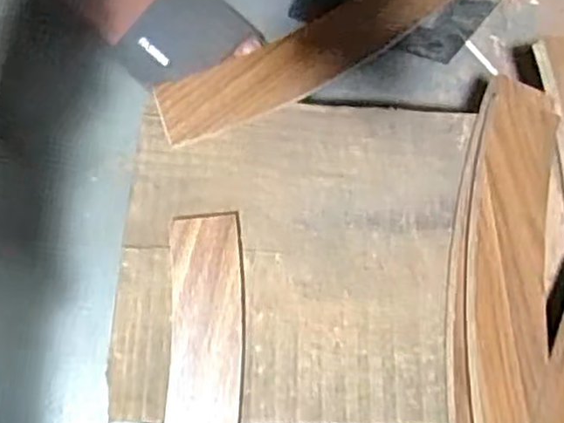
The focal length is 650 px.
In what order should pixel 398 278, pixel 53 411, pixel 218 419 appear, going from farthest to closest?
pixel 53 411 > pixel 398 278 > pixel 218 419

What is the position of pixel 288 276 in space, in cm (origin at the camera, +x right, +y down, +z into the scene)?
(0.3, 4.3, 45.5)

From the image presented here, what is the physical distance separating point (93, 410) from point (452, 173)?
33.4 cm

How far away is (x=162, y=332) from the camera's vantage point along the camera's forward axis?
1.427 feet

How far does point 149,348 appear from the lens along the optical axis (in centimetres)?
43.2

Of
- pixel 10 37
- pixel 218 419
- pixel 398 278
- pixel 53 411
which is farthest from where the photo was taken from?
pixel 10 37

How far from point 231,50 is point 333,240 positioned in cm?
19.9

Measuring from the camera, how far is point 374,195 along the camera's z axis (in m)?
0.472

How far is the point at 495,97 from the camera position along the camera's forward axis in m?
0.462

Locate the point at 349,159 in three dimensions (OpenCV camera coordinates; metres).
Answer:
(0.047, -0.038, 0.473)

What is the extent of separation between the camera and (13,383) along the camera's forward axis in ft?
1.695

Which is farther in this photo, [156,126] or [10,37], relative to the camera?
[10,37]

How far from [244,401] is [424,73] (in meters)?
0.340

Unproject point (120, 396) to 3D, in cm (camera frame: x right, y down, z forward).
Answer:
(-10.6, 12.0, 42.6)

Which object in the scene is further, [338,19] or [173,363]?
[338,19]

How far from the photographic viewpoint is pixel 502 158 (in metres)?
0.452

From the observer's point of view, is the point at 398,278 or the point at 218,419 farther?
the point at 398,278

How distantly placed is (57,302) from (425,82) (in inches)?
14.94

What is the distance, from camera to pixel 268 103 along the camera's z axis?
0.458 meters

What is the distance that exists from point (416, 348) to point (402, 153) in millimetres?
135

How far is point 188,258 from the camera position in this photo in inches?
17.12

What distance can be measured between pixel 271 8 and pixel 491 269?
0.339 metres

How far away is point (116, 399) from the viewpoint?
0.425 metres
